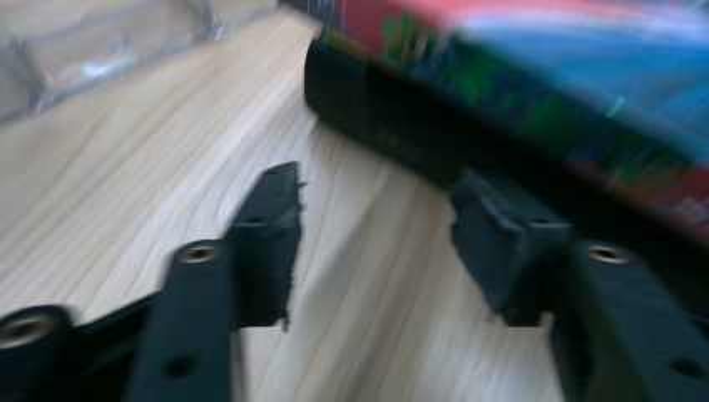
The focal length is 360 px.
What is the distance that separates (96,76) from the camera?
16.3 centimetres

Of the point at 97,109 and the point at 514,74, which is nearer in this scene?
the point at 514,74

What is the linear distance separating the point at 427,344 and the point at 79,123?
0.161m

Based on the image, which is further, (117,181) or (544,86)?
(117,181)

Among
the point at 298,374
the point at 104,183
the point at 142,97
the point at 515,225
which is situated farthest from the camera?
the point at 142,97

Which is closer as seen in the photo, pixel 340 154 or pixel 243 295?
pixel 243 295

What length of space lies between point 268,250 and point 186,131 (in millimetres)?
101

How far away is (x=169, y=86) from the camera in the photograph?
0.163 meters

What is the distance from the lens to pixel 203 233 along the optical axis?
0.416 feet

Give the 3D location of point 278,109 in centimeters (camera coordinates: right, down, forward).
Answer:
(-3.3, -4.0, 15.9)

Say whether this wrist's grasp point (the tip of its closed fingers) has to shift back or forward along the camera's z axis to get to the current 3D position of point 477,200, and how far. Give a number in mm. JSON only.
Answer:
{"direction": "back", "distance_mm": 20}

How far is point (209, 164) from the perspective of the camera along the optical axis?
0.466 feet

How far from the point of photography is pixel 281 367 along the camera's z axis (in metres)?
0.106

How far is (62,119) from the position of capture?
0.150 m

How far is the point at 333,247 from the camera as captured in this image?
127 mm

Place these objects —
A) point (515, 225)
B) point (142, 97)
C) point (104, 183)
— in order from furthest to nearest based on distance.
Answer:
point (142, 97)
point (104, 183)
point (515, 225)

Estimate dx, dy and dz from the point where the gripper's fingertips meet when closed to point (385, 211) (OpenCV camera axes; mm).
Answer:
(7, 9, 27)

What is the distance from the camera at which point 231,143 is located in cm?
14.8

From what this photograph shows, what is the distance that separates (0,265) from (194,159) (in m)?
0.069

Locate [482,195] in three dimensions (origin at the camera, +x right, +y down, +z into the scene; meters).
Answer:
(0.031, -0.001, 0.087)

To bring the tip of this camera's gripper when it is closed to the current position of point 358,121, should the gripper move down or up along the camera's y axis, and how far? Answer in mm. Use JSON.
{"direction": "up", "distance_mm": 24}

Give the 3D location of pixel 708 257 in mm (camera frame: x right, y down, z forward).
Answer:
(83, 13, 84)

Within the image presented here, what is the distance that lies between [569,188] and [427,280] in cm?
5.2

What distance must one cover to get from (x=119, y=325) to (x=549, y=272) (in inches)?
3.25

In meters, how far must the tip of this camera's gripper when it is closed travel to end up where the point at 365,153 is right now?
0.044

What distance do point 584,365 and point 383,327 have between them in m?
0.059

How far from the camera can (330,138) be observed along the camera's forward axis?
15.2 cm
